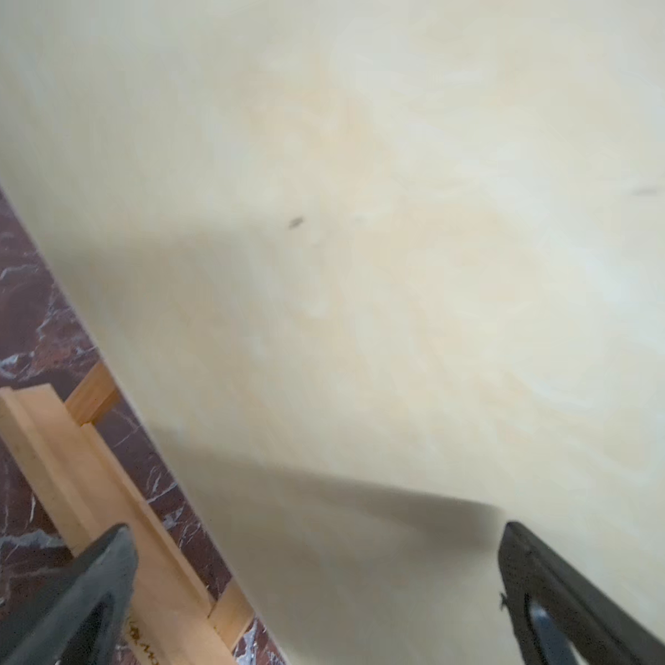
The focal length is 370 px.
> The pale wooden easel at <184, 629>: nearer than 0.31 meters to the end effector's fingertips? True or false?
true
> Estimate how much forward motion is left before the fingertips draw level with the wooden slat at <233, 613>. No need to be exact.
about 0.04 meters
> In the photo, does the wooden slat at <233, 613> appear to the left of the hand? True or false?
true
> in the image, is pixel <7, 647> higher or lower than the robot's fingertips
lower
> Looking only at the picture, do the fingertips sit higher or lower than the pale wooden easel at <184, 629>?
higher
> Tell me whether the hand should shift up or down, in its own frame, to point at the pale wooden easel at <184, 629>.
down
